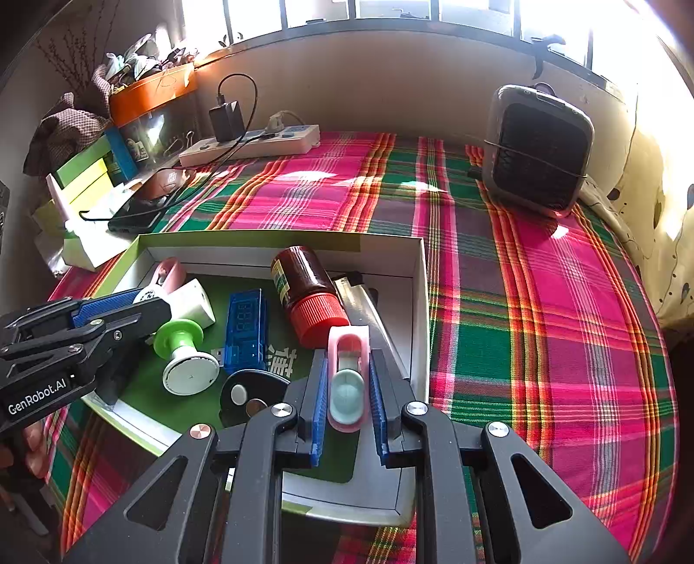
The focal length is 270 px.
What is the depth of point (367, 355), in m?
0.113
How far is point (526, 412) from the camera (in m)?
0.113
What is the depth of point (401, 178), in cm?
27.7
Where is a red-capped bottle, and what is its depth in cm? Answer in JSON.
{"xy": [304, 286], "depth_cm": 13.8}
